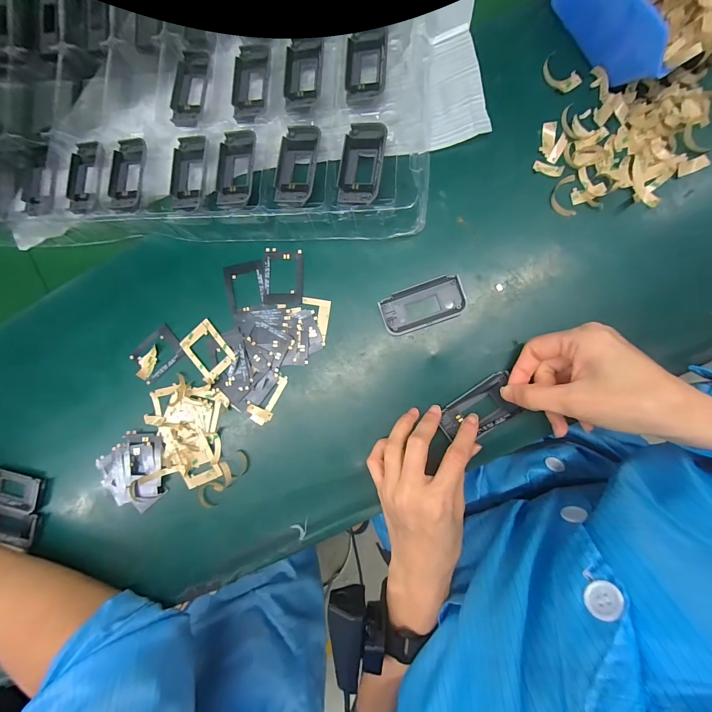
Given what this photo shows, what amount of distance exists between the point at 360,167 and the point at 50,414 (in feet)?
1.396

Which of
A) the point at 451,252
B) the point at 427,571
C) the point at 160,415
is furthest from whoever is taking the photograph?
the point at 160,415

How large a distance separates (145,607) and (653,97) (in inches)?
25.98

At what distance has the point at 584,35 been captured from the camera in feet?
0.906

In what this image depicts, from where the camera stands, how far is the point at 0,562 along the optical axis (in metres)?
0.328

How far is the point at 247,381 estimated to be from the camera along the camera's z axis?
31.8cm

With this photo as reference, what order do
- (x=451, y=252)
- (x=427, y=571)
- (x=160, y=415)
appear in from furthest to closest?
(x=160, y=415), (x=451, y=252), (x=427, y=571)

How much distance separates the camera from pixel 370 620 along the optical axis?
26.2 centimetres

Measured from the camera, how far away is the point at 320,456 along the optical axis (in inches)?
12.24

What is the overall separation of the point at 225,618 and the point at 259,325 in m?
0.464

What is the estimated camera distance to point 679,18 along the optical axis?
238 millimetres

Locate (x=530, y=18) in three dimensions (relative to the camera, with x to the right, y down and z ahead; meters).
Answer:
(0.156, -0.303, 0.289)

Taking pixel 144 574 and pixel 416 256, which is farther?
pixel 144 574

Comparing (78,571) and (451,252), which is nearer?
(451,252)

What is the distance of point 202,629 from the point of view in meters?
0.477

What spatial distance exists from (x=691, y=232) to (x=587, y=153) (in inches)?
4.31

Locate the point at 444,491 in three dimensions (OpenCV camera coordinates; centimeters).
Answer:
(6.8, 10.3, 24.7)

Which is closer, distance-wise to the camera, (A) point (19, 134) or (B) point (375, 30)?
(B) point (375, 30)

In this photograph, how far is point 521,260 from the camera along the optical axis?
29.1 centimetres

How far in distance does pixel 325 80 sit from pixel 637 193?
29.8 centimetres

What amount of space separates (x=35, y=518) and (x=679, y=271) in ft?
2.206

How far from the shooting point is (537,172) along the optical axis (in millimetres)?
288

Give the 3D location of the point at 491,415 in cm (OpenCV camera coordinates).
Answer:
(12.0, 5.3, 28.6)
